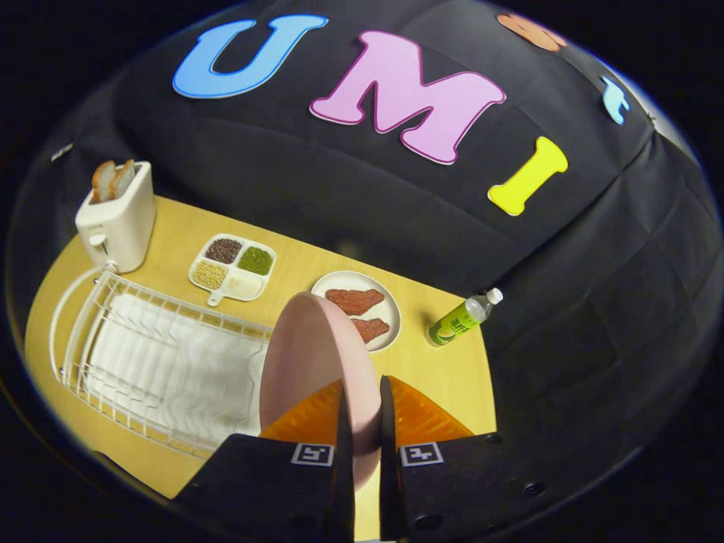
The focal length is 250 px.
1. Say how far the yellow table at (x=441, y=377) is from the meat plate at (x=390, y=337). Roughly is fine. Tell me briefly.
I get 16 cm.
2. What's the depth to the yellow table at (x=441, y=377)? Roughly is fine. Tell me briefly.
48 cm.
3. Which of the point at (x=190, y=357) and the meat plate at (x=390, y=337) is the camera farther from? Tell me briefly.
The meat plate at (x=390, y=337), I'd say.
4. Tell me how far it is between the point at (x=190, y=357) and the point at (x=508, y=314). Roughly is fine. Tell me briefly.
About 104 cm, straight-line.
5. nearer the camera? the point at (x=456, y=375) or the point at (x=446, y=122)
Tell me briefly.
Closer: the point at (x=446, y=122)
